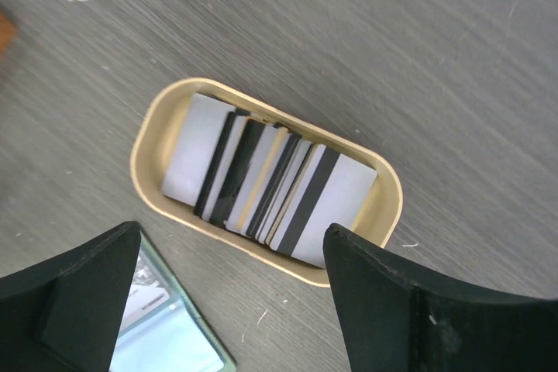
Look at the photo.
If the gripper were to line up with the oval tan tray located at (x=143, y=146), would it shift left or right?
Left
How far ahead of the fingertips is the oval tan tray located at (x=143, y=146), measured along the gripper's pointing direction? Roughly is fine.
Approx. 10cm
